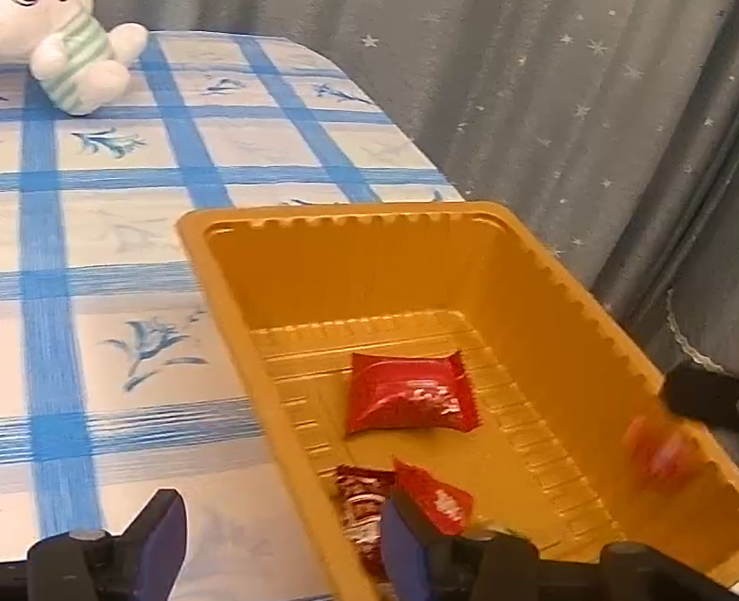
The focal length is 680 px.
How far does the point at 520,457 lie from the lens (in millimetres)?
355

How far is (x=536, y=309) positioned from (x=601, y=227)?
2.895ft

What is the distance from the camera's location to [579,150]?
1.129 m

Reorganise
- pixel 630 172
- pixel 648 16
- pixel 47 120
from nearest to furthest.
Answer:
1. pixel 47 120
2. pixel 648 16
3. pixel 630 172

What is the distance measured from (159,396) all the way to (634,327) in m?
1.359

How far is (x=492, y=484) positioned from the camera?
0.335 metres

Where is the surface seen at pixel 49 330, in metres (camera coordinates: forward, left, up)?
(0.326, 0.164, -0.014)

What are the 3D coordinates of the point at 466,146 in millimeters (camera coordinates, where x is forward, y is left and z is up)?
(1143, -167, 262)

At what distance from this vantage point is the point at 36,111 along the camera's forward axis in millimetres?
495

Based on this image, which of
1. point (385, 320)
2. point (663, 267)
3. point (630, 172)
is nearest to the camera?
point (385, 320)

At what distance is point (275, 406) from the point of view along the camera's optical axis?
0.250 meters

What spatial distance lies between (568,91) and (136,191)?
847 mm

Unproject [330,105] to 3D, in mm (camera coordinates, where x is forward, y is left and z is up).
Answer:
(632, 34, 184)

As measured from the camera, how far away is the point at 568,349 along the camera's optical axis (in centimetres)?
37.1

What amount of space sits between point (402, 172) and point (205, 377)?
0.285m

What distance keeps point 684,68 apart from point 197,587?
1.100 metres

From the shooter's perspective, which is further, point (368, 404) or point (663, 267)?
point (663, 267)

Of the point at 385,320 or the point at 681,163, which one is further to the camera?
the point at 681,163

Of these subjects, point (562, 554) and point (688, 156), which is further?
point (688, 156)

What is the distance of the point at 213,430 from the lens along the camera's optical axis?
31.2cm

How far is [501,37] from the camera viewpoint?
100.9 cm

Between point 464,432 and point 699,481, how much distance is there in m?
0.122

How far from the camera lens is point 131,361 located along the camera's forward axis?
0.330 metres
